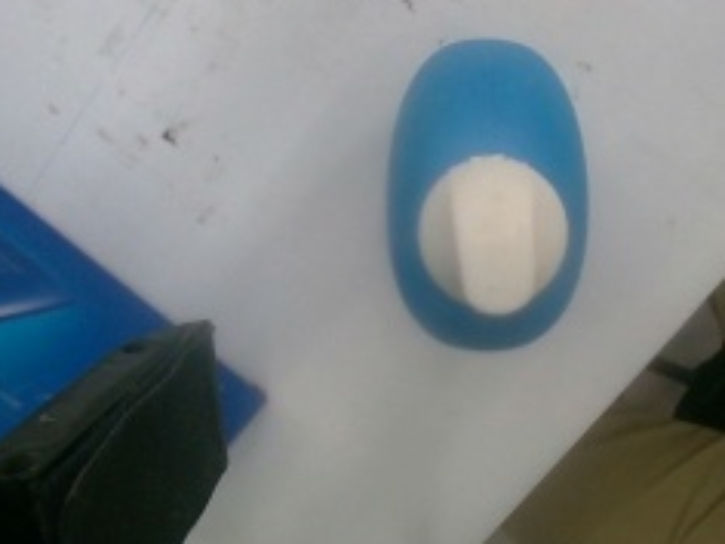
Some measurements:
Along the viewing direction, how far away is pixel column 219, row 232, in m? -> About 0.35 m
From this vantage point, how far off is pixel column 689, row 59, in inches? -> About 12 in
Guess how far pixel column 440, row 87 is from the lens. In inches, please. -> About 7 in
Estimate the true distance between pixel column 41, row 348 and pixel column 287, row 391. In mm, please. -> About 125 mm
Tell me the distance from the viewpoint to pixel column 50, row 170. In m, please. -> About 0.35 m
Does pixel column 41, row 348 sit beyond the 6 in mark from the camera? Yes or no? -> Yes
